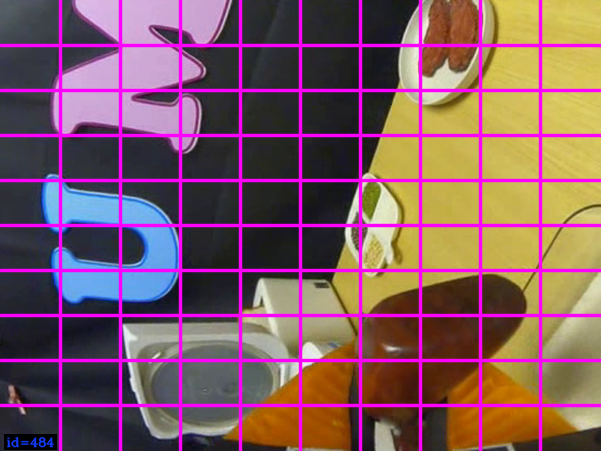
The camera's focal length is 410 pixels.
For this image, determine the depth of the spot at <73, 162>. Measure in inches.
around 26.2 in
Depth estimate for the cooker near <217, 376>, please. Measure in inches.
around 20.0 in
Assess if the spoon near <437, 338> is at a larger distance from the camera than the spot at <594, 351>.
no
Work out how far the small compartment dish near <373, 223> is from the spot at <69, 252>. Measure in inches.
around 24.6 in
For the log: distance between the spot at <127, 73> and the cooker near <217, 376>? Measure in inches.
around 22.0 in
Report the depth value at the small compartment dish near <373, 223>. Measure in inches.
around 25.2 in
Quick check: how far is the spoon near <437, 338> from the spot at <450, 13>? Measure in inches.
around 21.1 in
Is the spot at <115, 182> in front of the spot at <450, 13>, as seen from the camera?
no
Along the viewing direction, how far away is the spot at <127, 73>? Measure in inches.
around 24.0 in
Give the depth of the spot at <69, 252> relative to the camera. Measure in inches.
around 29.3 in
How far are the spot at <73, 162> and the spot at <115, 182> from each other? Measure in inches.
around 3.9 in
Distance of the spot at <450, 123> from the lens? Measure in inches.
around 18.9 in
